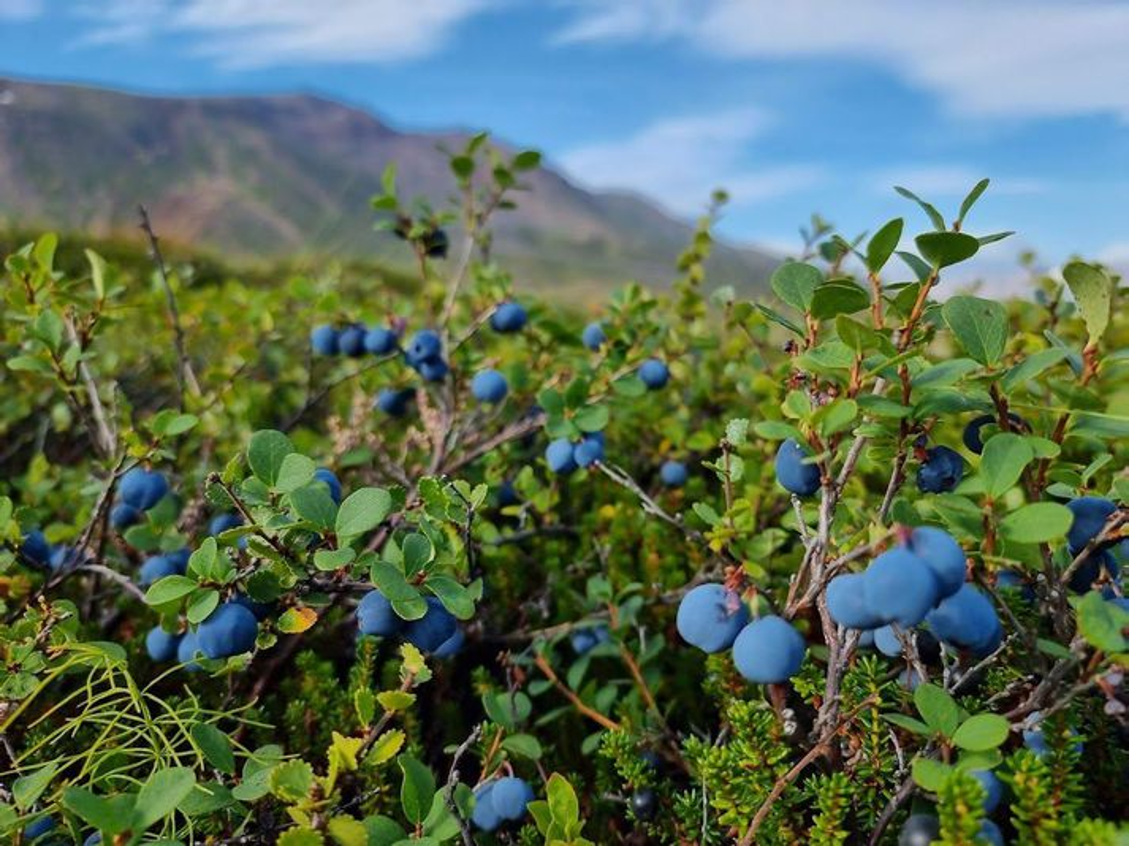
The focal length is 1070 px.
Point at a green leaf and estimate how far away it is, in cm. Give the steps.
Position in the image: (1090, 295)
Edges: (1080, 262), (1101, 336)
Size in pixels = √((1101 − 1080)² + (336 − 262)²) = 77 px
True size ≈ 1.1 cm
Distance from the camera = focal length × true size ÷ size in pixels = 1070 × 1.1 ÷ 77 = 15.3 cm
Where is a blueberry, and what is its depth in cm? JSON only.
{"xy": [768, 650], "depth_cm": 12.6}
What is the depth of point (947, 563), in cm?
11.4
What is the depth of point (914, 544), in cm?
11.6
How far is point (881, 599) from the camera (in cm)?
11.3
